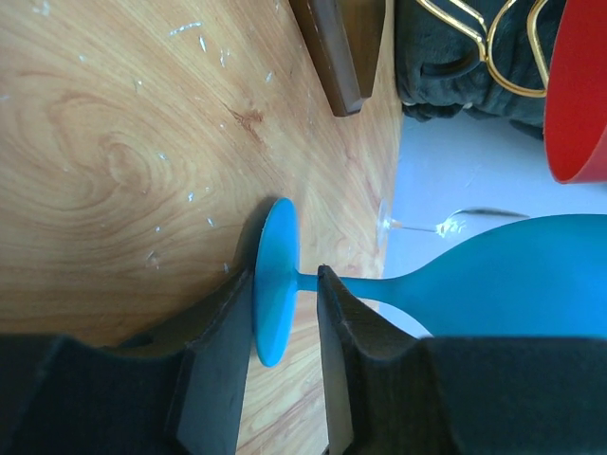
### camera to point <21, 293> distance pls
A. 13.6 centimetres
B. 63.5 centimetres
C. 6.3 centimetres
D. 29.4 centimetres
C

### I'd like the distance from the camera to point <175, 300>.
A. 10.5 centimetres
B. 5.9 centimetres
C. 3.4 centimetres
A

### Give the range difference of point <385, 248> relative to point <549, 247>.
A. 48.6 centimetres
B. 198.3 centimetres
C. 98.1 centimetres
A

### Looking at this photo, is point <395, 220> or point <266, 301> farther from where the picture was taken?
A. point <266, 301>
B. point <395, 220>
B

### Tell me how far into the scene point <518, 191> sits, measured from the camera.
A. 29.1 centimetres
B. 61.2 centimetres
B

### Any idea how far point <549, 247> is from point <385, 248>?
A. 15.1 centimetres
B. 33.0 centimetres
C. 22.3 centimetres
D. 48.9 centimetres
D

